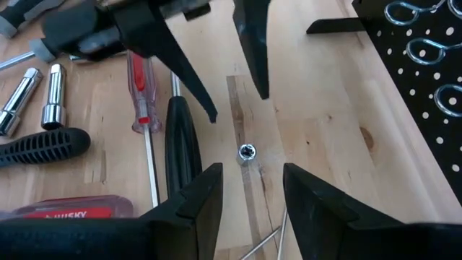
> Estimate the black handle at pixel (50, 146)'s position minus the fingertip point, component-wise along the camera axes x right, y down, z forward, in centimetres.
(-14.9, -0.7, 6.7)
